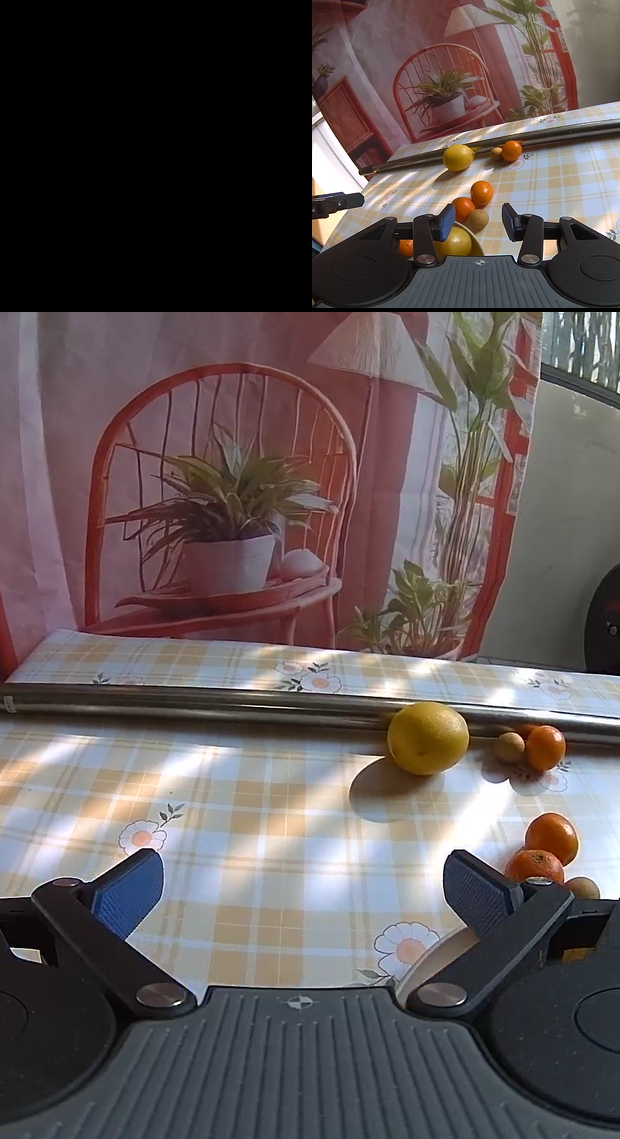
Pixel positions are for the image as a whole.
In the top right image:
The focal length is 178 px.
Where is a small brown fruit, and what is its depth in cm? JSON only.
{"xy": [478, 218], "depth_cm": 22.1}
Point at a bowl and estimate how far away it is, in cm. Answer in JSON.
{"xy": [475, 239], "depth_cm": 18.8}
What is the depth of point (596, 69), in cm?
91.8
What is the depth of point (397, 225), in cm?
8.3
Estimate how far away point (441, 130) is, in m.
0.73
